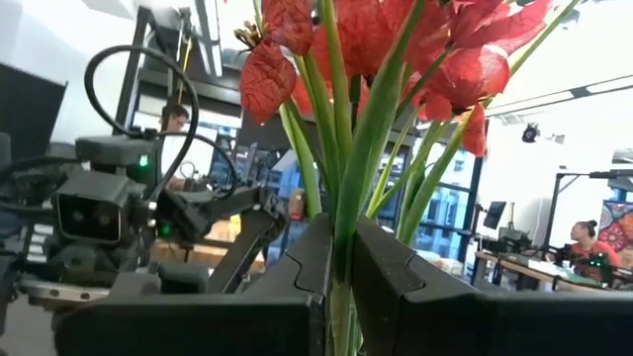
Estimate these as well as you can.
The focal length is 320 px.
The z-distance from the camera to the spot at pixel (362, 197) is 9 cm.
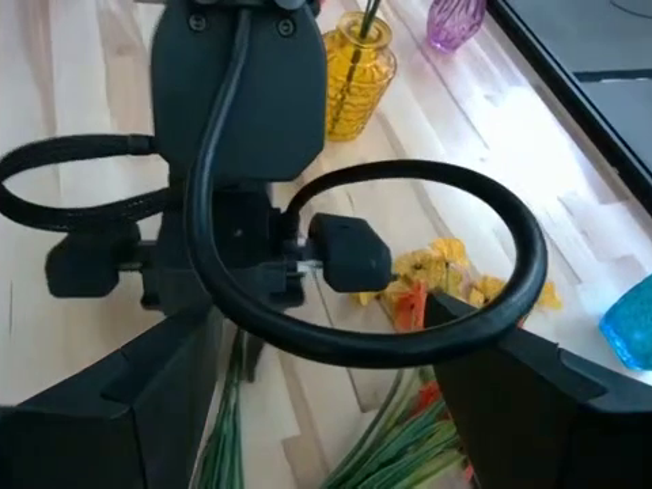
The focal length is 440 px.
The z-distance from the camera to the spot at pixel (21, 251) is 30 cm.
